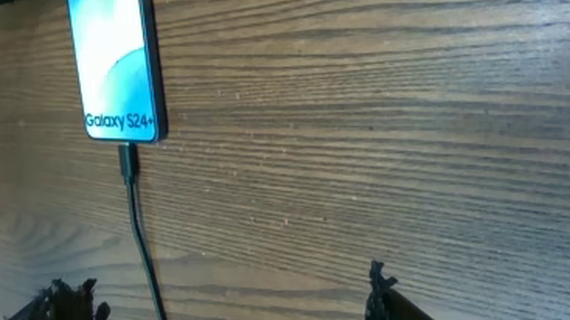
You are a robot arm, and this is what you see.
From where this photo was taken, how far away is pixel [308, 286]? Around 27 cm.
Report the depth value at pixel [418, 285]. Around 23 cm.
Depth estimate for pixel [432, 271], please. Around 23 cm.
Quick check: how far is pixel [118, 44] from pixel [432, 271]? Around 21 cm.
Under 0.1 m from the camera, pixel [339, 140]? No.
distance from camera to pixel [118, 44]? Around 30 cm.
